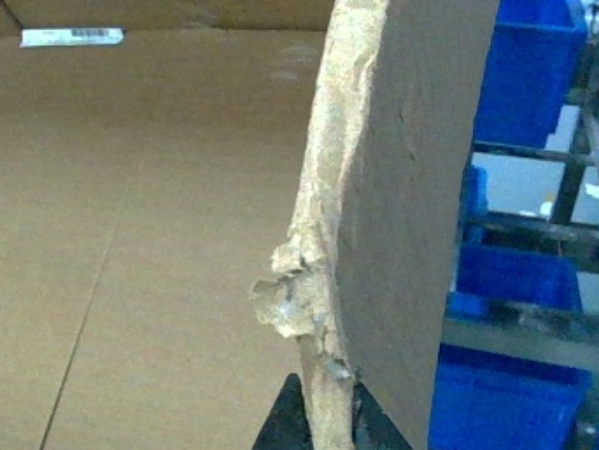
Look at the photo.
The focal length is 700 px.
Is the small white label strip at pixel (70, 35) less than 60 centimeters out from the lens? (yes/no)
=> yes
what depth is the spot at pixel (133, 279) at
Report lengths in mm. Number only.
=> 317
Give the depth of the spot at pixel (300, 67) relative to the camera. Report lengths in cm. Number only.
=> 35.7
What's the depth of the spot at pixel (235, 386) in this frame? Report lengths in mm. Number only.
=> 281
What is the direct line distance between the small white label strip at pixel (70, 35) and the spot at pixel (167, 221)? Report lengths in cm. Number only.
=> 15.0
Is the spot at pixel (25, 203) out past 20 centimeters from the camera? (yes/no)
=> yes
